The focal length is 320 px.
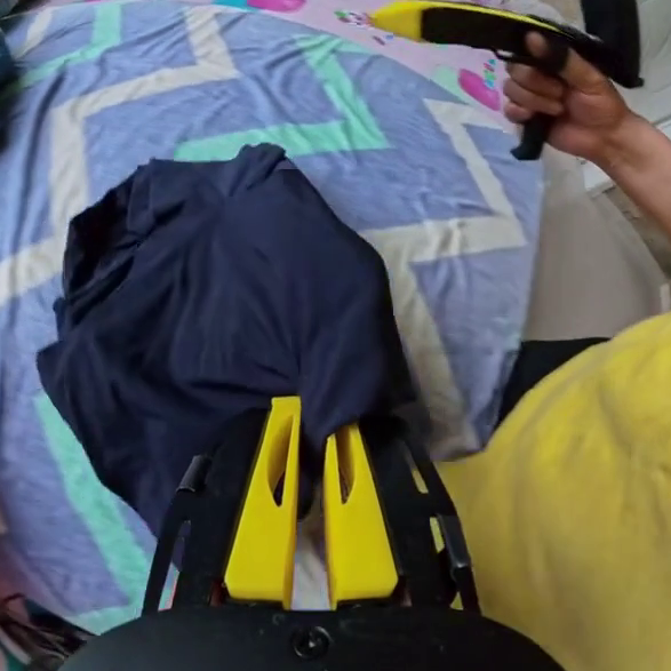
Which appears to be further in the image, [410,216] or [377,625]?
[410,216]

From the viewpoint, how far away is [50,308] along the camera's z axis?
258 mm

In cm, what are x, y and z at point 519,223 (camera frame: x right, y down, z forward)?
(27.8, -18.1, 44.1)

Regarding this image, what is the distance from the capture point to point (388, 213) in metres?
0.375

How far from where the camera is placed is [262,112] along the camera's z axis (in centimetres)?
36.3

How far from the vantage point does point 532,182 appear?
0.477 metres

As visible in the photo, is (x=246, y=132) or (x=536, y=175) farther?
(x=536, y=175)

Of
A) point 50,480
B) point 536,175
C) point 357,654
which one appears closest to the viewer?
point 357,654

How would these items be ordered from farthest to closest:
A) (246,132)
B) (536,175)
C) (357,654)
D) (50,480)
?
(536,175)
(246,132)
(50,480)
(357,654)

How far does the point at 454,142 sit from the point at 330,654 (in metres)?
0.565

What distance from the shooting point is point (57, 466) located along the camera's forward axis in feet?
0.750

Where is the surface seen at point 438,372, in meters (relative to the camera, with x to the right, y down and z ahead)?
(0.117, 0.039, 0.355)

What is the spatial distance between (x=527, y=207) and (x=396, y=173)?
238 millimetres

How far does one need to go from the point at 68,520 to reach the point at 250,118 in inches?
19.86

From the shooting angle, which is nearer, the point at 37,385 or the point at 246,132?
the point at 37,385

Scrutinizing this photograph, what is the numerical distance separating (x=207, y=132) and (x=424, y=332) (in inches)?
13.91

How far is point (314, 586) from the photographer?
0.873ft

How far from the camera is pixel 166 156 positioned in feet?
1.053

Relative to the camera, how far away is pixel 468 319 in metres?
0.379

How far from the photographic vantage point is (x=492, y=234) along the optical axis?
0.417 m

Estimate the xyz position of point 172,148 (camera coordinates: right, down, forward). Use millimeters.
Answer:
(-187, -230, 325)

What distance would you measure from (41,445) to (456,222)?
1.798 feet

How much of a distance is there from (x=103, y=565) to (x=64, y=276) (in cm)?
29.9
